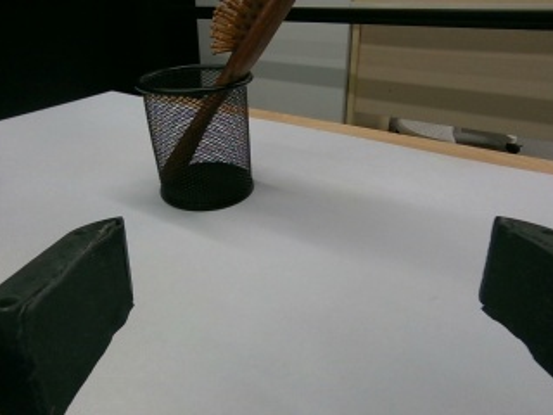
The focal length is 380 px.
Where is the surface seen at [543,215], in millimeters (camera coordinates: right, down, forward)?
(205, 6, 290)

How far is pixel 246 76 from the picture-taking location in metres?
0.280

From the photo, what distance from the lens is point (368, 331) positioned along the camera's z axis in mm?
197

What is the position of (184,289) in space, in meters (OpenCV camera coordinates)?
(-0.056, 0.049, 0.225)

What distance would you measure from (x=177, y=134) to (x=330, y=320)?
0.551 feet

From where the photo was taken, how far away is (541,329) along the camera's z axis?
0.078 m

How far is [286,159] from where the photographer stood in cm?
38.8

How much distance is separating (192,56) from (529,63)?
1.177m

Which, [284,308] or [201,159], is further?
[201,159]

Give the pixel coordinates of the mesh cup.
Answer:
(201,135)

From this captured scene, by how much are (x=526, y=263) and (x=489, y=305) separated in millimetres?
16

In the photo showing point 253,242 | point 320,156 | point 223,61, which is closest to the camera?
point 253,242

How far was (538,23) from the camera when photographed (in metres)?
0.861

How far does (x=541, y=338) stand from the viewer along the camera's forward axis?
7.8cm

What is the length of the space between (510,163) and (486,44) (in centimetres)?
98.0

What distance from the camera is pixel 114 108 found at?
565 millimetres

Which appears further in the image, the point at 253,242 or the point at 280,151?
the point at 280,151

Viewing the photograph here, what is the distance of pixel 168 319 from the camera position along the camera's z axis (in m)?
0.205
